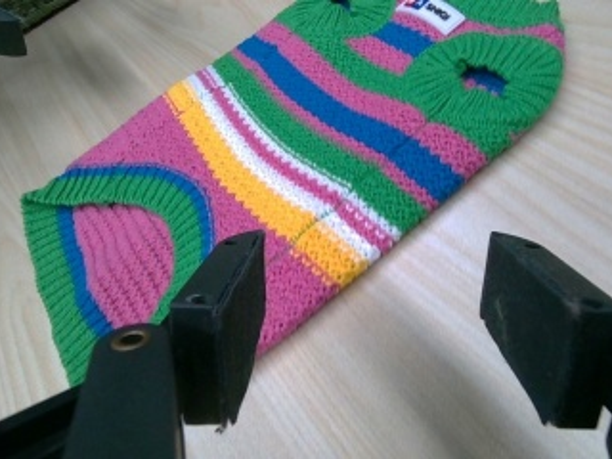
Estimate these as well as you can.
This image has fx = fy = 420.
which is nearer, the sweater at pixel (312, 144) or the spot at pixel (349, 228) -> the spot at pixel (349, 228)
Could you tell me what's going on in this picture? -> A small knitted garment with colorful stripes in pink, green, blue, yellow and white lies flat on a pale wood-look surface. It has ribbed green trim and two round ribbed openings near the top, and looks like a sweater for a pet. Two black gripper fingers reach in from the lower part of the view, one on each side.
How far back from the lens is the spot at pixel (119, 67)? -> 28.8 cm
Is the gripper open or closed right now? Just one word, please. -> Open
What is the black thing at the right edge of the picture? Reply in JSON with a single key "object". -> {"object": "gripper finger"}
